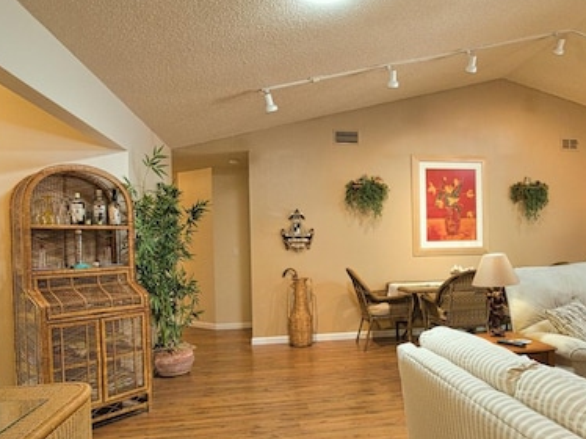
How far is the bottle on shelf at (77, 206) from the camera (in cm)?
341.4
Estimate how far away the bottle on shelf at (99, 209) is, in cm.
354.5
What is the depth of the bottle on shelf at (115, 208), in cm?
363.1
